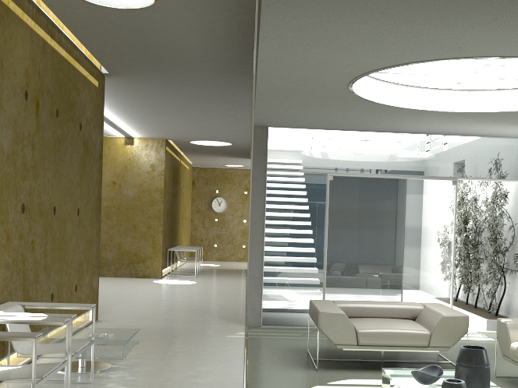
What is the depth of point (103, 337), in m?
6.271
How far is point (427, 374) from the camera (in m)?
5.277
